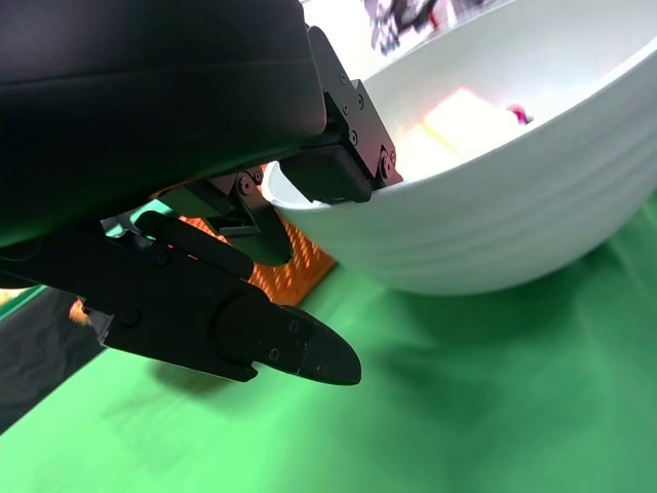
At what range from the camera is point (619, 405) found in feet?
0.427

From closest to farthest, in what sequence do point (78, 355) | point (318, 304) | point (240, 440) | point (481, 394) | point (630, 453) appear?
point (630, 453), point (481, 394), point (240, 440), point (318, 304), point (78, 355)

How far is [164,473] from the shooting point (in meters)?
0.221

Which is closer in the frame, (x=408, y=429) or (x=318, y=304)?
(x=408, y=429)

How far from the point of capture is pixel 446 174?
0.126 m

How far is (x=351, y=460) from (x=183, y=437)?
125mm

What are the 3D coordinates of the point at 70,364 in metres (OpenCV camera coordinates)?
(-0.470, 0.206, 0.708)

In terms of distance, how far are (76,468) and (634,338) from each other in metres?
0.337

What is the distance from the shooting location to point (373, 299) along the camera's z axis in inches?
9.97

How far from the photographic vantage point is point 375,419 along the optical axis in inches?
6.96

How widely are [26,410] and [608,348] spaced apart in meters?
0.824

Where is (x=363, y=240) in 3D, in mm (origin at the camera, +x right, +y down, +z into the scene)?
(10, -2, 146)

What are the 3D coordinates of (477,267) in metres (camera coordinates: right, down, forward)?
(0.052, 0.007, 0.146)

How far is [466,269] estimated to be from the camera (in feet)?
0.485

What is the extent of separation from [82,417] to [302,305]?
0.217 metres

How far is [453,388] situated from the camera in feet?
0.553

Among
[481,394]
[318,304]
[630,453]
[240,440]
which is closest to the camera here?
[630,453]

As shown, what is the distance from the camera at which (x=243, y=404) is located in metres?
0.235

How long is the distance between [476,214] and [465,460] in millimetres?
87

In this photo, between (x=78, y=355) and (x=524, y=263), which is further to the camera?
(x=78, y=355)

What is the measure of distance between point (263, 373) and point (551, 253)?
0.179 metres

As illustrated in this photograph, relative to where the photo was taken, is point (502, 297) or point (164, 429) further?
point (164, 429)

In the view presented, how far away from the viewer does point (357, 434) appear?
175mm
